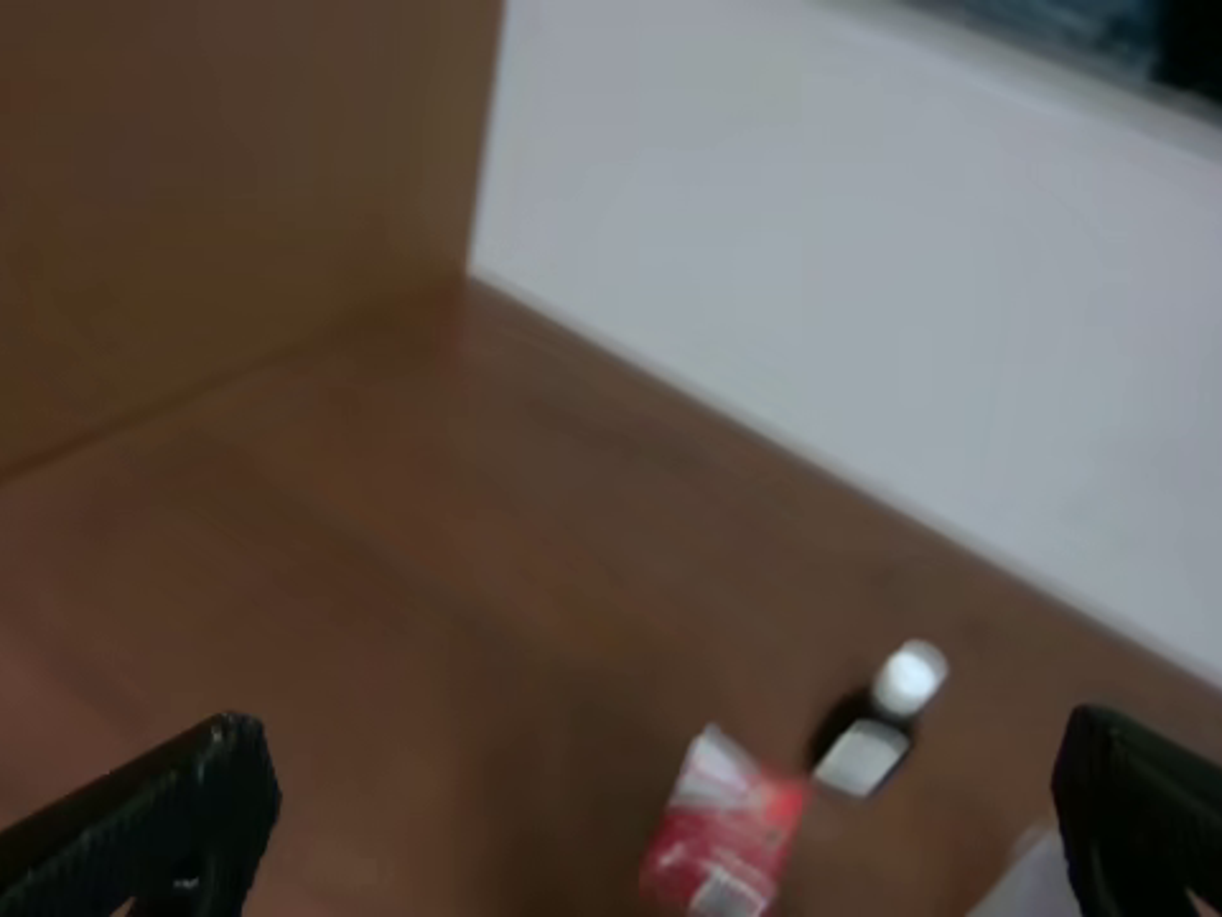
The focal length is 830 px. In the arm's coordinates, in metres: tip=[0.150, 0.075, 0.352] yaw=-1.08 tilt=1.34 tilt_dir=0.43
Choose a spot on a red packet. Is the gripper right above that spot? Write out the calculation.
Red packet: at (716, 857)
Going straight down, the gripper lands: below the image
Error right in the image: about 0.131 m
Error up in the image: about 0.151 m
Image right, in the arm's axes = (cos(yaw), sin(yaw)) = (cos(-1.08), sin(-1.08)) = (0.471, -0.882)
Image up, in the arm's axes = (-sin(yaw), cos(yaw)) = (0.882, 0.471)
Move = error right * image right + error up * image up = 0.131 * (0.471, -0.882) + 0.151 * (0.882, 0.471) = (0.195, -0.044) m
Goal = tip + move = (0.150, 0.075) + (0.195, -0.044) = (0.345, 0.031) m
Length of the move = sqrt(0.195^2 + (-0.044)^2) = 0.200 m
Lined up (within 0.02 m)? 0.200 >= 0.02, so no
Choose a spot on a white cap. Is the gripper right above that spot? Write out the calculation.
White cap: at (912, 673)
Going straight down, the gripper lands: below the image
Error right in the image: about 0.226 m
Error up in the image: about 0.232 m
Image right, in the arm's axes = (cos(yaw), sin(yaw)) = (cos(-1.08), sin(-1.08)) = (0.471, -0.882)
Image up, in the arm's axes = (-sin(yaw), cos(yaw)) = (0.882, 0.471)
Move = error right * image right + error up * image up = 0.226 * (0.471, -0.882) + 0.232 * (0.882, 0.471) = (0.311, -0.090) m
Goal = tip + move = (0.150, 0.075) + (0.311, -0.090) = (0.461, -0.015) m
Length of the move = sqrt(0.311^2 + (-0.090)^2) = 0.324 m
Lined up (within 0.02 m)? 0.324 >= 0.02, so no
